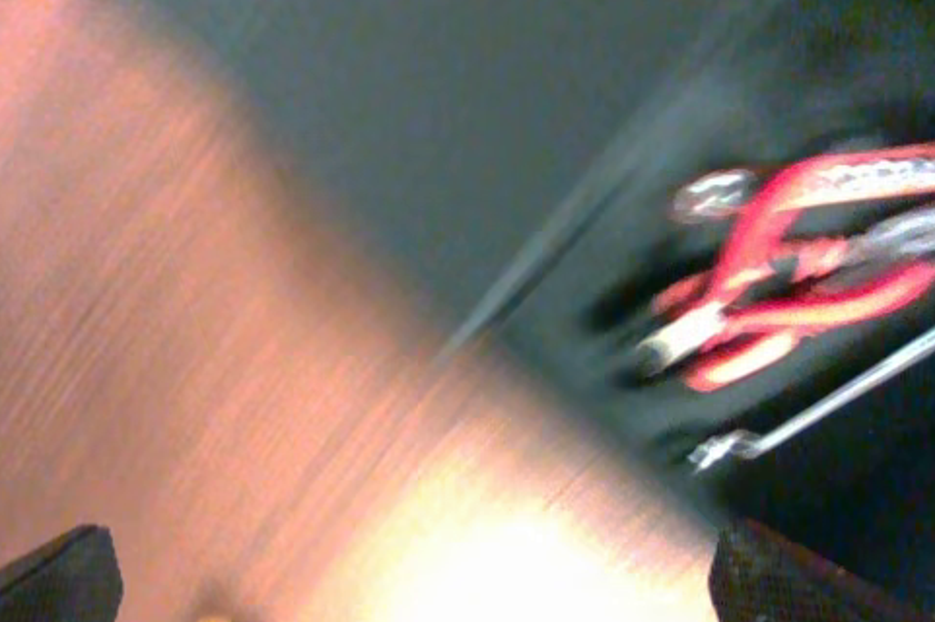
fingertips to the red-orange-handled pliers along approach axis:
16.2 cm
TCP lateral offset to the red-orange-handled pliers:
right by 13.2 cm
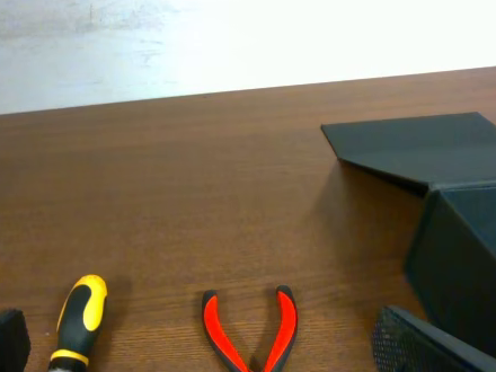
fingertips to the red-orange-handled pliers along approach axis:
10.7 cm
TCP lateral offset to the red-orange-handled pliers:
right by 1.2 cm
